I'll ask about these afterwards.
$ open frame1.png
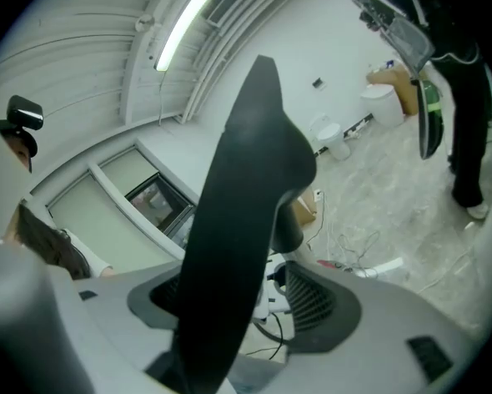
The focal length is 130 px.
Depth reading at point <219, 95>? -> Looks like 7 ft.
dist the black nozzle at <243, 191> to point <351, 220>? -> It comes to 4 ft.
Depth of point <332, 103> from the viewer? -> The depth is 5 ft.
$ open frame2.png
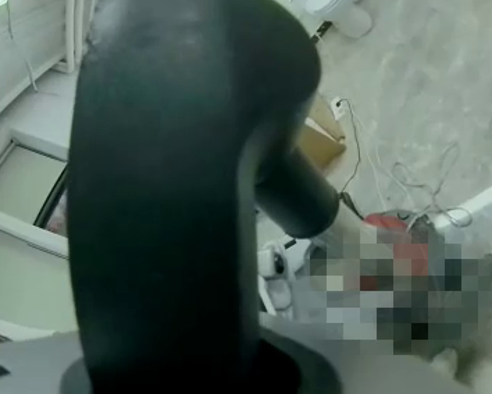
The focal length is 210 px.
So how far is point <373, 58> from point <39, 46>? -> I'd say 10 ft.
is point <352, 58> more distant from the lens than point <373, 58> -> yes
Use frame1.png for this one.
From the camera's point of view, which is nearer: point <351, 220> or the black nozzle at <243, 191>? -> I'd say the black nozzle at <243, 191>.
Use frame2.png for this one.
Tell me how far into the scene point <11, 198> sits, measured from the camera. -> 4 ft from the camera.
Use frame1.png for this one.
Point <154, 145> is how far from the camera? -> The camera is 5 ft from point <154, 145>.
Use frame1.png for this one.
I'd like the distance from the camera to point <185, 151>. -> About 7 ft from the camera.
